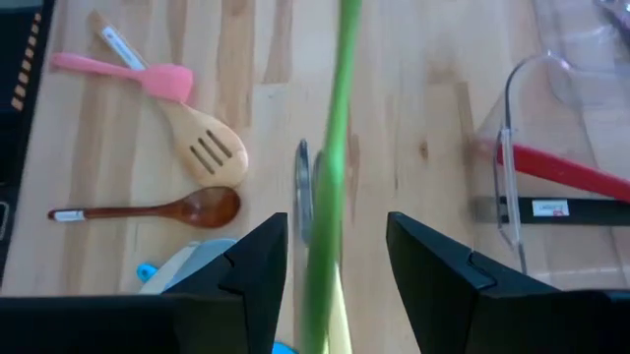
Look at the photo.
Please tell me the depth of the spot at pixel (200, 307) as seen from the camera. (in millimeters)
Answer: 39 millimeters or so.
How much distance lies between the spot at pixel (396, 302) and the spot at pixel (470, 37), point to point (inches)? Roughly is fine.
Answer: Just about 11 inches.
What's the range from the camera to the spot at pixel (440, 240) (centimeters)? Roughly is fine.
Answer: About 8 centimeters.
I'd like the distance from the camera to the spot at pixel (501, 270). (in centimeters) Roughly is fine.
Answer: Around 7 centimeters.
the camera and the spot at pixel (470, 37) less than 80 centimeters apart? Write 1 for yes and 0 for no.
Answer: 1
